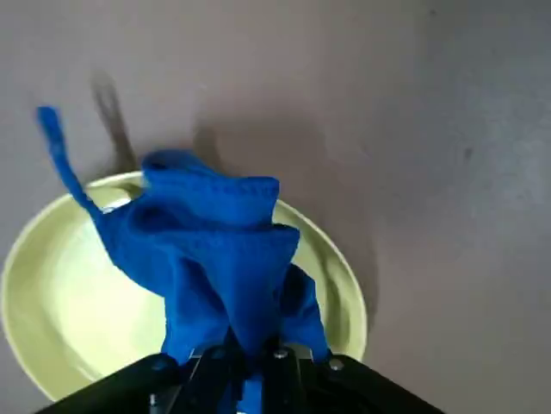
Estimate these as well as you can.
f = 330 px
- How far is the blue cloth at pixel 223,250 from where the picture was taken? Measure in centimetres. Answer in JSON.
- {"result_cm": 11.7}
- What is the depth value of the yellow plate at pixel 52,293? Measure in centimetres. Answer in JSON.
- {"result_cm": 18.5}
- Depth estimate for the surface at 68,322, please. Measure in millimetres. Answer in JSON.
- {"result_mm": 193}
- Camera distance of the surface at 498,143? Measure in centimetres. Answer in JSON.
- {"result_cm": 15.7}
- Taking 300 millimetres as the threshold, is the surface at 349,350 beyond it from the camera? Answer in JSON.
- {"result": false}
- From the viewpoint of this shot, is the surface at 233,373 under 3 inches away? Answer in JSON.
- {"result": false}
